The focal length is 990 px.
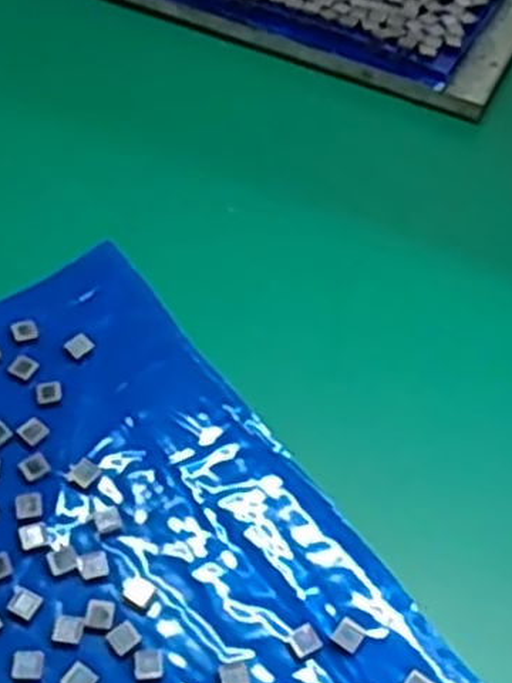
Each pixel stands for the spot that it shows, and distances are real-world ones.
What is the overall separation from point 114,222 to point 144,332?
16.7 centimetres

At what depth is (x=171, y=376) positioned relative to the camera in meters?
0.263

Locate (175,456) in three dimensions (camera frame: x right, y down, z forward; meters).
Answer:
(-0.020, 0.029, 0.249)

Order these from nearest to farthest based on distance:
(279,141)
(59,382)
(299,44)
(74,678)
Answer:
1. (74,678)
2. (59,382)
3. (299,44)
4. (279,141)

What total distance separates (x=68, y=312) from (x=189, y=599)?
90 mm

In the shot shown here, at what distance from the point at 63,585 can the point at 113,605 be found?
0.013 metres

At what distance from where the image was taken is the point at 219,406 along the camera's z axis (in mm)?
259

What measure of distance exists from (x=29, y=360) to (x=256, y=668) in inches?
3.98

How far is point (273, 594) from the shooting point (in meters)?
0.229

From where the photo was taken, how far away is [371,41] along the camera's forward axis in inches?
13.55

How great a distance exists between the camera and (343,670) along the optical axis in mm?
218

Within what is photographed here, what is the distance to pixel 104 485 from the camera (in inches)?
9.52

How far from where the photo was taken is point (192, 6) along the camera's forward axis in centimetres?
35.4

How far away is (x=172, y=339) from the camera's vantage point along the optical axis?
0.895 ft

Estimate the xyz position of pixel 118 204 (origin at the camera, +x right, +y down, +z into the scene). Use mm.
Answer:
(-59, -59, 427)

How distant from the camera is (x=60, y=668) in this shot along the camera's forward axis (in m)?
0.215

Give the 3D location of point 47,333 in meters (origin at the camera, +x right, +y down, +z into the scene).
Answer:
(-0.057, -0.002, 0.270)

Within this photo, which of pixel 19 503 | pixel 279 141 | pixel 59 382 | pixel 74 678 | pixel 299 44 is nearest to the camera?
pixel 74 678

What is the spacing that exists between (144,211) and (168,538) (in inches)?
8.52

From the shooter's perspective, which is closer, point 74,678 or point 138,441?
point 74,678

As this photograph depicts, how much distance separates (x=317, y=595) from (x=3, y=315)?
0.379 feet

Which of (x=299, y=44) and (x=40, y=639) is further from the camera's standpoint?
(x=299, y=44)

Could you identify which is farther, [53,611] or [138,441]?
[138,441]
